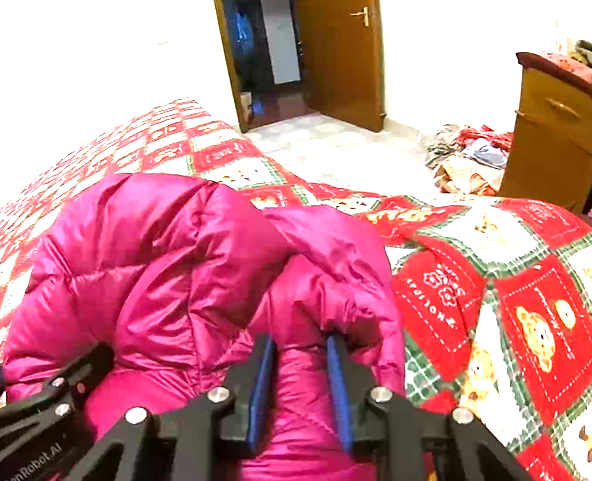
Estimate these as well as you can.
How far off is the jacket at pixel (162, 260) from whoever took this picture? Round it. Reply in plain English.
Its depth is about 12cm.

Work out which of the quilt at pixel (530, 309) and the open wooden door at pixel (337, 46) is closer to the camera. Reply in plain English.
The quilt is the nearer one.

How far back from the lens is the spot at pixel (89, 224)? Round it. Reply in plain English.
About 12cm.

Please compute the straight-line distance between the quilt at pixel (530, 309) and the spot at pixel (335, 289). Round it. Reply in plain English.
Just about 15cm.

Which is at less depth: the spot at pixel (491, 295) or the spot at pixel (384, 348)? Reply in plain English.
That's the spot at pixel (384, 348).

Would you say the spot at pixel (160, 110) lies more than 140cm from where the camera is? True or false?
false

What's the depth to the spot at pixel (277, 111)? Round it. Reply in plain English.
I'd estimate 277cm.

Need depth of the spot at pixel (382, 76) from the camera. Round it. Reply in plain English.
Estimated at 174cm.

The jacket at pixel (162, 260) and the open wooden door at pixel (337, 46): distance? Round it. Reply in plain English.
~242cm

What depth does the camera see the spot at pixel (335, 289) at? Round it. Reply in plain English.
Roughly 12cm from the viewpoint.

